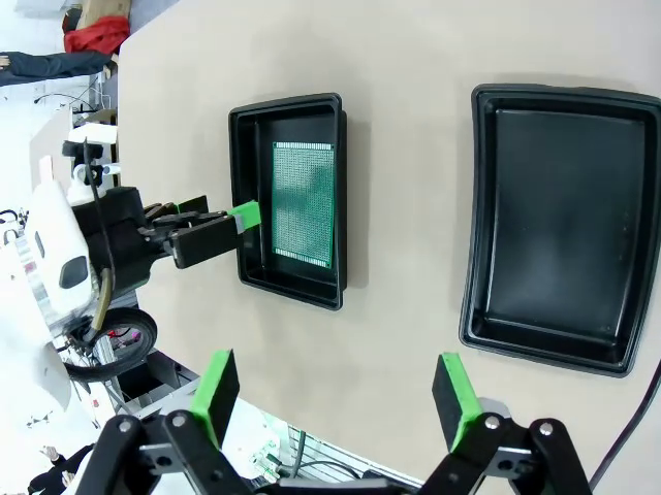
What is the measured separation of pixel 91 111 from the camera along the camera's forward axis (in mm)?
2375

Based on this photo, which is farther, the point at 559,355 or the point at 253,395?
the point at 253,395

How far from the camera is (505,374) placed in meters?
0.281

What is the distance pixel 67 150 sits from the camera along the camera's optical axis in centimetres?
23.4

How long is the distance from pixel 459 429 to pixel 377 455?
1.125 ft

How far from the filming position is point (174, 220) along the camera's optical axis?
0.301 metres

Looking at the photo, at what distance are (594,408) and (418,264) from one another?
20.4 centimetres

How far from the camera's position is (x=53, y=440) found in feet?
7.069

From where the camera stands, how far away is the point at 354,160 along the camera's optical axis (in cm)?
31.9

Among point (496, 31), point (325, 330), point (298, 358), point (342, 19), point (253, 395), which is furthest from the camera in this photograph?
point (253, 395)

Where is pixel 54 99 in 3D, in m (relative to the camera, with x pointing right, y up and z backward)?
(-2.257, 1.300, -2.215)

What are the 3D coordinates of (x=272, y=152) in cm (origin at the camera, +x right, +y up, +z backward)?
(-6.0, 11.1, -37.2)

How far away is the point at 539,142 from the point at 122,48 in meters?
0.679

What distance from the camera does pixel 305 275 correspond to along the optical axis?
38.4 cm

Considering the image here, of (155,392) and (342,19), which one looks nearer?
(342,19)

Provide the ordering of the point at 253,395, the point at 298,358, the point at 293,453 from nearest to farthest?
the point at 298,358, the point at 253,395, the point at 293,453

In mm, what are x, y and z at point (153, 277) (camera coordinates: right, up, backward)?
(-309, -35, -595)

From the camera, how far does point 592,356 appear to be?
8.34 inches

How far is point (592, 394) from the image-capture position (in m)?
0.235

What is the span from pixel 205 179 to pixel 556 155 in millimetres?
393

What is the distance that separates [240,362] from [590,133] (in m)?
0.486

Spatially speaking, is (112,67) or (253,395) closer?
(253,395)

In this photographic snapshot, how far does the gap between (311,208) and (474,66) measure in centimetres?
20.0
